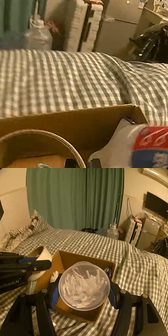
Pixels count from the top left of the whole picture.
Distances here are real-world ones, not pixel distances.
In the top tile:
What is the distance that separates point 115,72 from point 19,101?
250 mm

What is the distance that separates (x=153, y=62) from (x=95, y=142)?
1.14 metres

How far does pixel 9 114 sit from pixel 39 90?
0.09m

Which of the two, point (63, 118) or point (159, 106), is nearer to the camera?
point (63, 118)

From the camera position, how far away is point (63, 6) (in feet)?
6.38

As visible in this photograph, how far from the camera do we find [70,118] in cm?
25.1

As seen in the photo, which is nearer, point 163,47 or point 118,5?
point 163,47

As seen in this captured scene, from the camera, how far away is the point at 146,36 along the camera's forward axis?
1.47 meters

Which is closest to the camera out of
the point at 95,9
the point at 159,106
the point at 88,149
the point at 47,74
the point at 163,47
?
the point at 88,149

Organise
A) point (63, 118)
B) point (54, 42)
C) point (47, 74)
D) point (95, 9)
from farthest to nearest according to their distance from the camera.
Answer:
1. point (54, 42)
2. point (95, 9)
3. point (47, 74)
4. point (63, 118)

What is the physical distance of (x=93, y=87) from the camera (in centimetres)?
41.3

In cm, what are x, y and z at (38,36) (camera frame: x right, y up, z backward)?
(-36.5, 39.4, -141.9)

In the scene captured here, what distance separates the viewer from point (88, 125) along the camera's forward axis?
27.2 cm

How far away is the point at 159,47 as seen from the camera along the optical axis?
4.140ft

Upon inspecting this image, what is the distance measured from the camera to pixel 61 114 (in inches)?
9.55

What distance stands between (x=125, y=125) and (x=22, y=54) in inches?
15.19

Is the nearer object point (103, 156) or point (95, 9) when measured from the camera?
point (103, 156)

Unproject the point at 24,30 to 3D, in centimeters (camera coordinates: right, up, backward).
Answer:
(-69.1, 65.8, -201.6)

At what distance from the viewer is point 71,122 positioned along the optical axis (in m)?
0.26

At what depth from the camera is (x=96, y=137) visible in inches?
11.74

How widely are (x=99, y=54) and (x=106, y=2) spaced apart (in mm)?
1323

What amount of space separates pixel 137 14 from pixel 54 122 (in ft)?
6.04

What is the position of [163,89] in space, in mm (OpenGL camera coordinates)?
(191, -6, -411)
